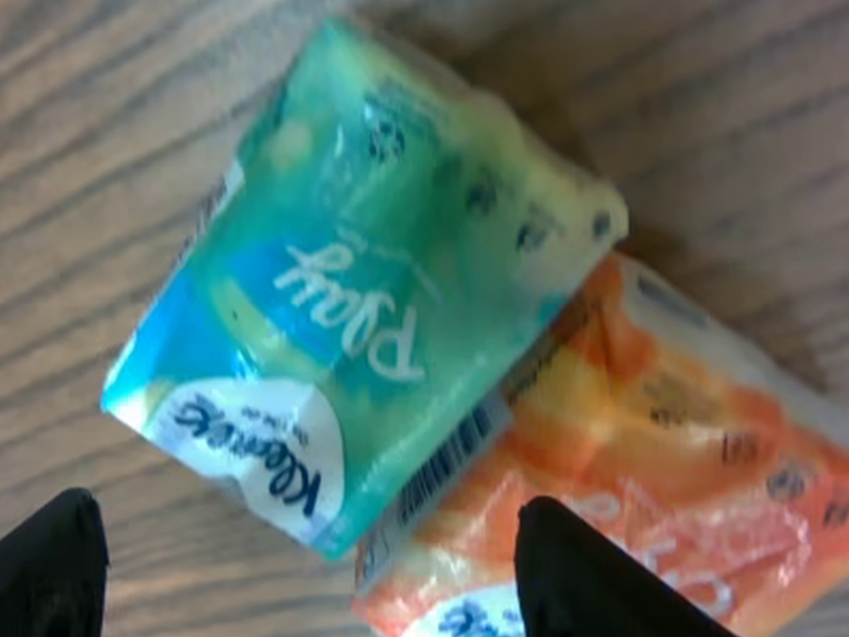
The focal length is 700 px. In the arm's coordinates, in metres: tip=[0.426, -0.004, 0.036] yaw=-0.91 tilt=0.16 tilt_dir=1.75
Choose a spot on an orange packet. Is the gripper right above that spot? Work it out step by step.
Orange packet: pixel (749, 492)
Where the gripper would land: (337, 476)
Offset right in the picture ≈ 0.056 m
Offset up in the picture ≈ 0.006 m, ignoring height (the point only appears below the landing spot because of the viewpoint)
Picture right, in the arm's axes = (cos(yaw), sin(yaw)) = (cos(-0.91), sin(-0.91)) = (0.614, -0.790)
Picture up, in the arm's axes = (-sin(yaw), cos(yaw)) = (0.790, 0.614)
Move = offset right × picture right + offset up × picture up = 0.056 × (0.614, -0.790) + 0.006 × (0.790, 0.614) = (0.039, -0.041) m
Target = tip + move = (0.426, -0.004) + (0.039, -0.041) = (0.465, -0.045) m
Length of the move = √(0.039² + (-0.041)²) = 0.057 m
Lined up (within 0.02 m)? 0.057 ≥ 0.02, so no
